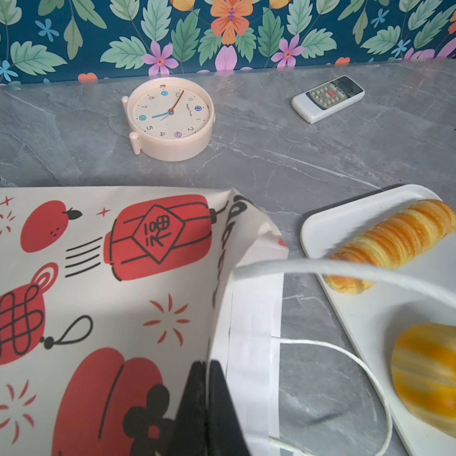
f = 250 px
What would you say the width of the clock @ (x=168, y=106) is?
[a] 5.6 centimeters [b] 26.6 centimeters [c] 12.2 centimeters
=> c
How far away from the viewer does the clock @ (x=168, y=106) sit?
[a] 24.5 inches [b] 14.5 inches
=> b
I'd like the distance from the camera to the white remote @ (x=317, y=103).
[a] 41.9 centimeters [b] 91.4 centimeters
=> a
